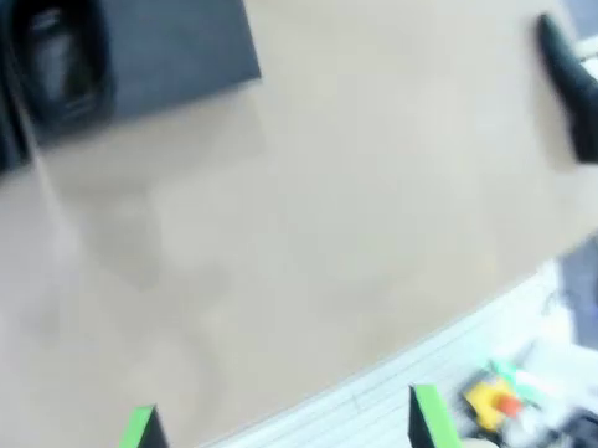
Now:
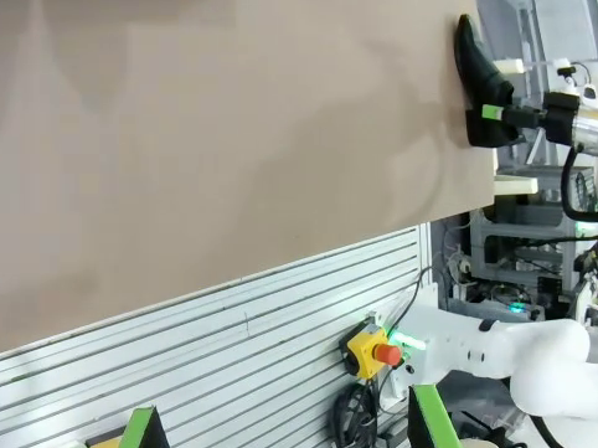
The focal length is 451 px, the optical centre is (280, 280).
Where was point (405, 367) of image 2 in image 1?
[532, 406]
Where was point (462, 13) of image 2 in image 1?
[541, 11]
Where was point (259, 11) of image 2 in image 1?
[292, 114]
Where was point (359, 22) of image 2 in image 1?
[415, 75]
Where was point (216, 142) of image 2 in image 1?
[274, 274]
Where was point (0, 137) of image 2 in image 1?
[66, 329]
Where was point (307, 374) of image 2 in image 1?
hidden
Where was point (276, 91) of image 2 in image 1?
[330, 197]
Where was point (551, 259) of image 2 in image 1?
out of view
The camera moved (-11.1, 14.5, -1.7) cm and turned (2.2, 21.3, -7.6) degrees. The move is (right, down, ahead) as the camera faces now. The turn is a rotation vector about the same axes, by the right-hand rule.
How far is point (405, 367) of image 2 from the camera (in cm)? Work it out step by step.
Match in image 1: (532, 406)
Lens distortion: too large to triangulate
Depth ≈ 91.6 cm
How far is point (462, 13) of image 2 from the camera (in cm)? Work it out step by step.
Match in image 1: (541, 11)
Lens distortion: too large to triangulate
Depth ≈ 76.4 cm
